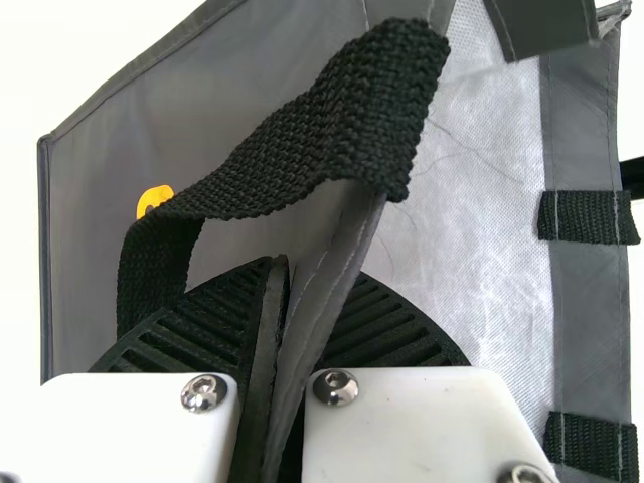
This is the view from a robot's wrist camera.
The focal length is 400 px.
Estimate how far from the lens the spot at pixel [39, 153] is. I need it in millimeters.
Approx. 381 mm
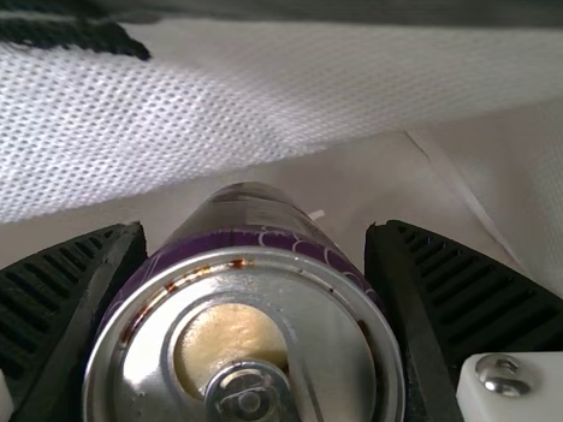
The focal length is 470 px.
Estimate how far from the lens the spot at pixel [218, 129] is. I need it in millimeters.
Approx. 76 mm
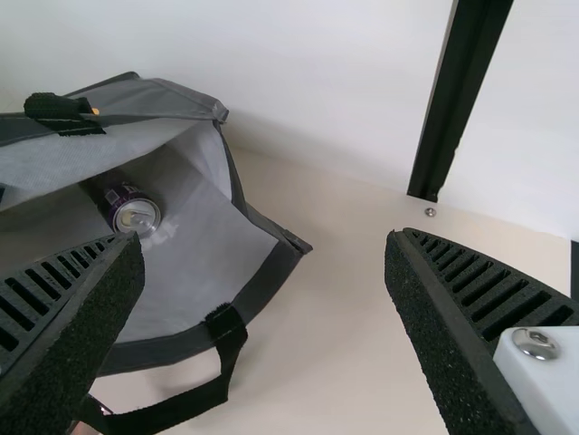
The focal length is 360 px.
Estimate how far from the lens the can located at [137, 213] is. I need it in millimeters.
Approx. 406 mm
